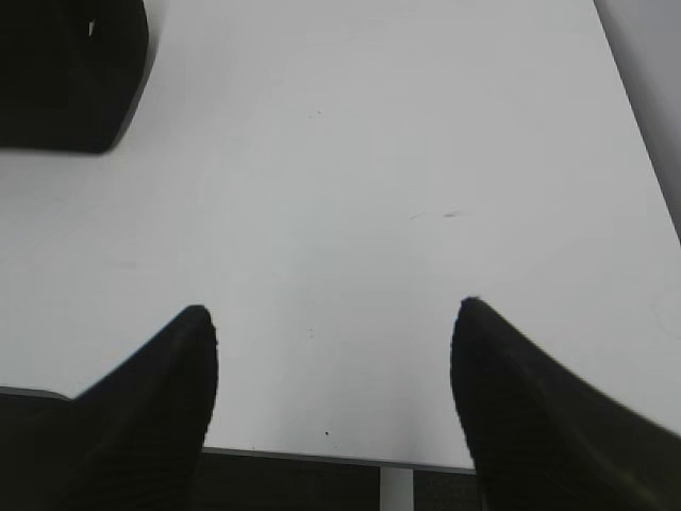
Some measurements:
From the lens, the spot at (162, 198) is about 397 mm away.
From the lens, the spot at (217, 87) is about 458 mm away.
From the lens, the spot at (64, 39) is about 342 mm away.
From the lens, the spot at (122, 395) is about 81 mm away.
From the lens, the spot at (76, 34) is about 347 mm away.
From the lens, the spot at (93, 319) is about 346 mm away.
